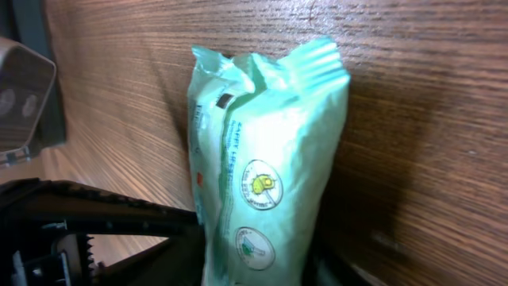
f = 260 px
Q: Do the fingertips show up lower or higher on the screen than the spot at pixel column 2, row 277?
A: In the picture, the fingertips appear higher than the spot at pixel column 2, row 277.
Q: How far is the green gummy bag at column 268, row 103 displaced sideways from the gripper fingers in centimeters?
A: Approximately 0.5cm to the right.
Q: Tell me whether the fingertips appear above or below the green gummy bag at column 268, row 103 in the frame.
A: The fingertips appear below the green gummy bag at column 268, row 103 in the frame.
